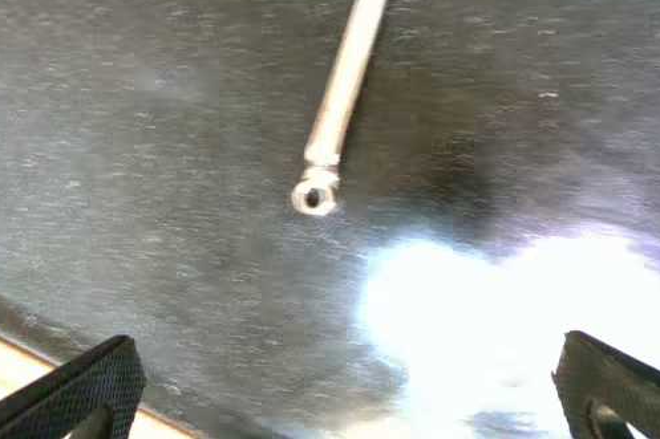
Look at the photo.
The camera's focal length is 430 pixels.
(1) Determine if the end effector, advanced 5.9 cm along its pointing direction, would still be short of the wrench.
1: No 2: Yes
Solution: 2
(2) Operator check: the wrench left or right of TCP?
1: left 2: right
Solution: 1
